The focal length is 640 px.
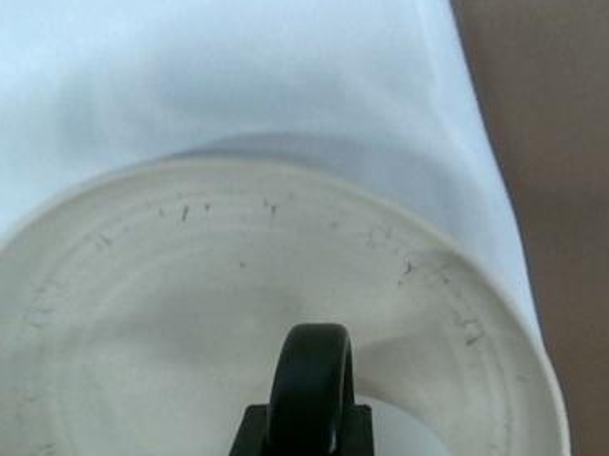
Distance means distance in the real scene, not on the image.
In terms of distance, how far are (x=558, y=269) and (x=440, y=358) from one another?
5.4 centimetres

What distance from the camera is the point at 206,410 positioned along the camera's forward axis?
0.838 ft

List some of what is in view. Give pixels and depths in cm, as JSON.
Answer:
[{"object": "gray plate", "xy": [148, 305], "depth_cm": 24.2}]

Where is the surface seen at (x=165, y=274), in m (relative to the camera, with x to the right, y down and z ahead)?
(-0.050, 0.017, 0.236)

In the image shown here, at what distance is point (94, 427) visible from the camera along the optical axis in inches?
10.47

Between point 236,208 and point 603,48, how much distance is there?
5.22 inches

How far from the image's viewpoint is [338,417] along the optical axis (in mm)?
142

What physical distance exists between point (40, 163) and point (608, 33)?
200 mm

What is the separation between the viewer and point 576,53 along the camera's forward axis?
0.658 feet

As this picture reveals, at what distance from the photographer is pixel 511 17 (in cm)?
20.0

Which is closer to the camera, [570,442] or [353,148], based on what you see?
[353,148]

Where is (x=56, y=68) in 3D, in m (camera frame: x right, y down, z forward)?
(-0.084, -0.055, 0.222)

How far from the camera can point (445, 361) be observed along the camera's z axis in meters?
0.23

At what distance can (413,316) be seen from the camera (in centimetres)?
22.6

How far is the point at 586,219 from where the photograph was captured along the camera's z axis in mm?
218

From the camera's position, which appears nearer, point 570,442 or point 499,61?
point 499,61

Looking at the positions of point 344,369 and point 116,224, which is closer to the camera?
point 344,369

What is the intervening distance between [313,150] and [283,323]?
65 millimetres
